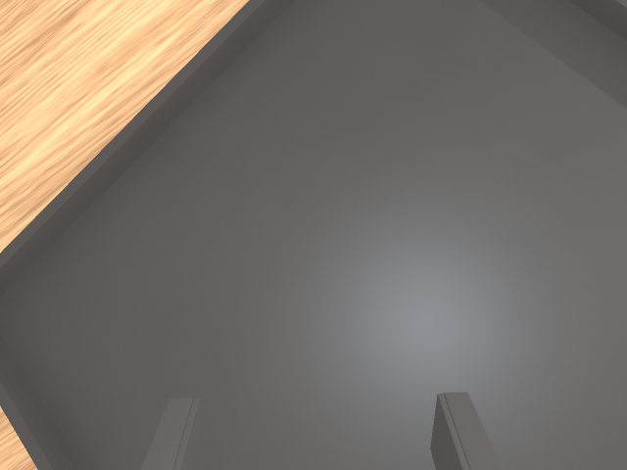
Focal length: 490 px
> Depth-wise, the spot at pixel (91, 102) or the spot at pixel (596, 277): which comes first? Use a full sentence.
Measured from the camera, the closer of the spot at pixel (91, 102) and the spot at pixel (596, 277) is the spot at pixel (596, 277).
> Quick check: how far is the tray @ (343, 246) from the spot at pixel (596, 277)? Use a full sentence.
In the real scene, the tray @ (343, 246) and the spot at pixel (596, 277) are separated by 9.5 cm, point to point.
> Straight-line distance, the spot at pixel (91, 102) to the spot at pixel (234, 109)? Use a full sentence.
Between the spot at pixel (91, 102) and the spot at pixel (234, 109), the distance is 8.2 cm.
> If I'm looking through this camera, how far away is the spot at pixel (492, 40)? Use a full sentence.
From where the picture was taken, the spot at pixel (492, 40) is about 20.2 cm away.
